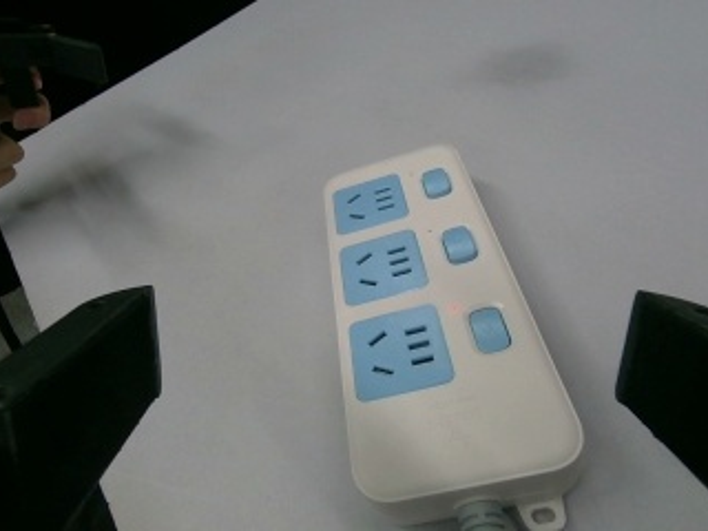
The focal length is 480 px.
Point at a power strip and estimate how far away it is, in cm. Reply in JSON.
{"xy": [467, 430], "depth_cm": 14.7}
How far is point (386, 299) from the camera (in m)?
0.190
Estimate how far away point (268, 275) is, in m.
0.264
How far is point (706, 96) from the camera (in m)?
0.248
